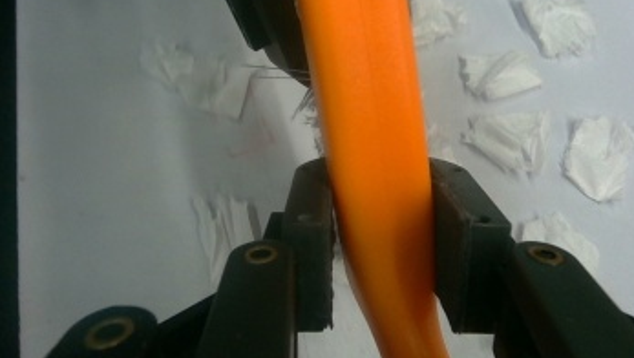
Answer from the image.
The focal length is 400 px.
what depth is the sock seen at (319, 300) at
not in this picture
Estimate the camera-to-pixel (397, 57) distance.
7.9 cm
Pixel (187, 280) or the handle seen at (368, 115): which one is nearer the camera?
the handle seen at (368, 115)
